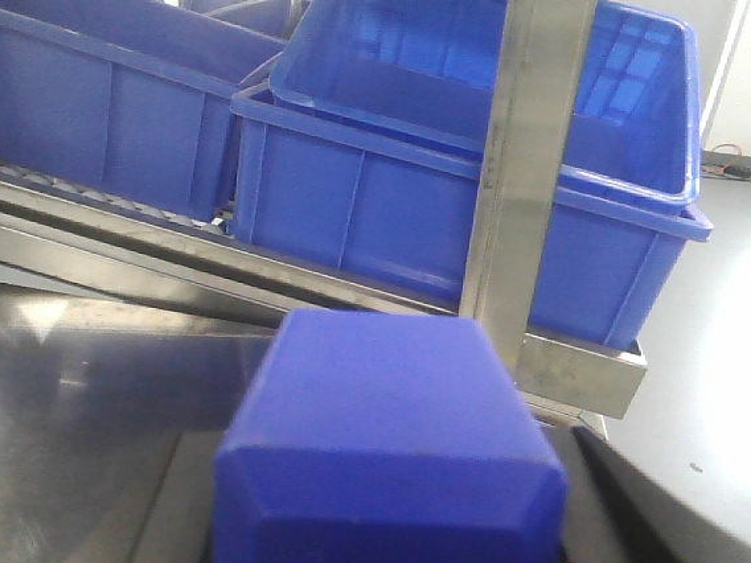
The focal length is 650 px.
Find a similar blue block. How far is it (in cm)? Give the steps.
Position in the image: (390, 476)
Endpoints: (216, 472), (563, 472)
Span in the image = 563 − 216 = 347 px
True span ≈ 3.9 cm
Distance = focal length × true span ÷ span in the image = 650 × 3.9 ÷ 347 = 7.3 cm
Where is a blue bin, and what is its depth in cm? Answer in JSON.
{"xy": [105, 95], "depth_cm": 70.5}
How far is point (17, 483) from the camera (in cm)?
43.4
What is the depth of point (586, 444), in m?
0.10
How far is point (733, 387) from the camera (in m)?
2.05
